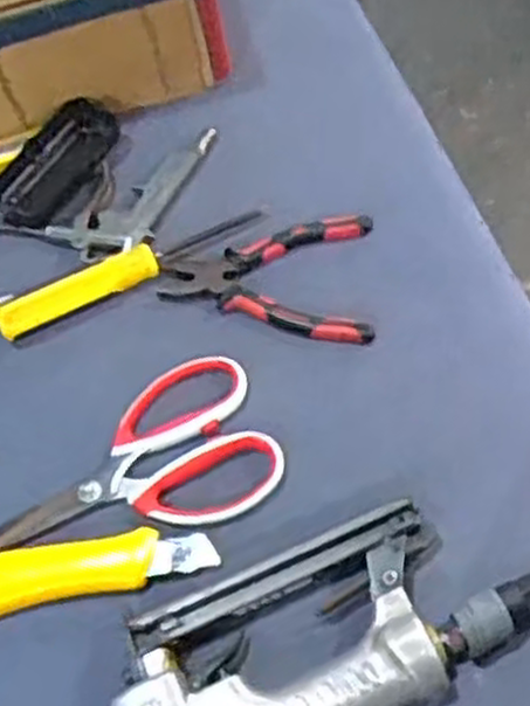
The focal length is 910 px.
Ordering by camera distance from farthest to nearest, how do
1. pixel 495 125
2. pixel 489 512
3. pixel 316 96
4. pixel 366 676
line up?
1. pixel 495 125
2. pixel 316 96
3. pixel 489 512
4. pixel 366 676

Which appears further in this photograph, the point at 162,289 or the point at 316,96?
the point at 316,96

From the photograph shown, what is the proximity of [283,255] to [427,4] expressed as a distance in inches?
45.14

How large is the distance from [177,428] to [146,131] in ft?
0.829

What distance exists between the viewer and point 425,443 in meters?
0.577

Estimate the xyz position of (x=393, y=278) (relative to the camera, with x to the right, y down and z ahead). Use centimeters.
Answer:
(9.0, -5.2, 62.8)

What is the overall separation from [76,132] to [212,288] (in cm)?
18.0

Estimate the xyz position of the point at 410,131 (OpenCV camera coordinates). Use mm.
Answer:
(112, -171, 686)

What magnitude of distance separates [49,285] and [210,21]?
0.235 metres

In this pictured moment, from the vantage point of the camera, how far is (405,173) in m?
0.670

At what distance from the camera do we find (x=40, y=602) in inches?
22.20

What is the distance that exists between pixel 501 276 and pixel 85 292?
0.953ft

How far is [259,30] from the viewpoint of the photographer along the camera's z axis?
0.741m

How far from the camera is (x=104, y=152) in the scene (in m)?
0.697

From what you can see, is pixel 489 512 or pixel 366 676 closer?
pixel 366 676

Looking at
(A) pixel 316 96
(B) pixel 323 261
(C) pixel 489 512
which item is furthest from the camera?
(A) pixel 316 96

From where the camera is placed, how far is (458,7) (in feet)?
5.162

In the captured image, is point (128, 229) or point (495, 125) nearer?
point (128, 229)

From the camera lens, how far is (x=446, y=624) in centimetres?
50.8

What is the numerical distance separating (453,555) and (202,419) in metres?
0.176

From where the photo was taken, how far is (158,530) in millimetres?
569

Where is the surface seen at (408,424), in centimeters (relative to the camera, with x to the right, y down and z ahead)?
(9.2, 4.5, 58.3)

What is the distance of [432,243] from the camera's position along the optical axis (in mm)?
641
